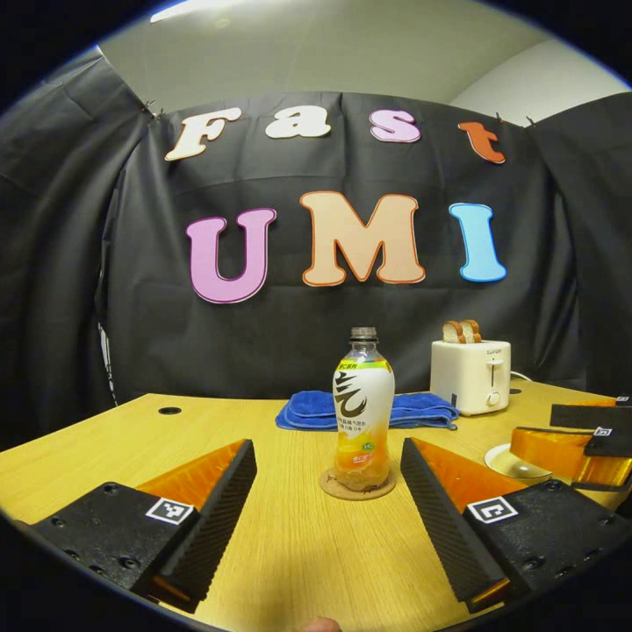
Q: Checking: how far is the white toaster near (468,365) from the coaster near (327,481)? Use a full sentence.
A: Going straight from the white toaster near (468,365) to the coaster near (327,481) covers 13.6 inches.
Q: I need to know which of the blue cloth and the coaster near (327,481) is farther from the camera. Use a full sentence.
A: Between the blue cloth and the coaster near (327,481), the object deeper in the scene is the blue cloth.
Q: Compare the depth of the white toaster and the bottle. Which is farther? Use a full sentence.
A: Of the white toaster and the bottle, the one farther from the camera is the white toaster.
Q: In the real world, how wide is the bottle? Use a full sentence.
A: Measured across, the bottle comes to 2.1 inches.
